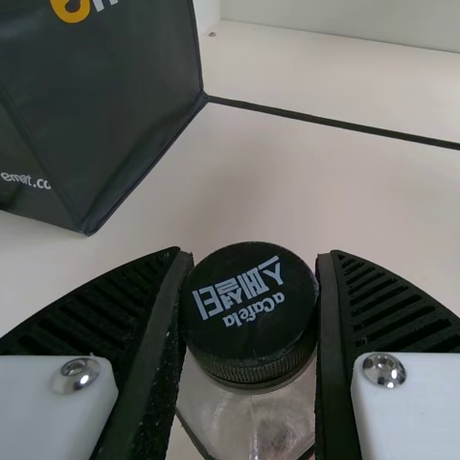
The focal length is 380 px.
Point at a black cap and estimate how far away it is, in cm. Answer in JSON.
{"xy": [249, 296], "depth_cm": 10.6}
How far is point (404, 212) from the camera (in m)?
0.417
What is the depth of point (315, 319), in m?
0.104
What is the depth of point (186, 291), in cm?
10.8
